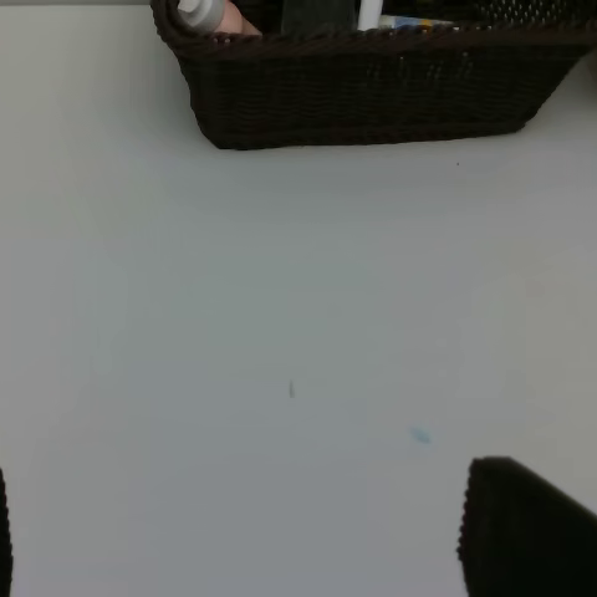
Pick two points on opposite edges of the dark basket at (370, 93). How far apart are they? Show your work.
True span ≈ 22.9 cm
Edge pixels: (183, 75), (566, 75)
Span in the image = 566 - 183 = 383 px
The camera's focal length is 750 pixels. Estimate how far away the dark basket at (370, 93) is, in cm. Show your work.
Distance = focal length × true span / span in the image = 750 × 22.9 / 383 = 44.8 cm
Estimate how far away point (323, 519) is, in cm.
38.1
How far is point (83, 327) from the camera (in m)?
0.449
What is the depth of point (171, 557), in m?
0.368
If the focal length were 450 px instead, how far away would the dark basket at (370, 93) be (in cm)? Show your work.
Distance = focal length × true span / span in the image = 450 × 22.9 / 383 = 26.9 cm
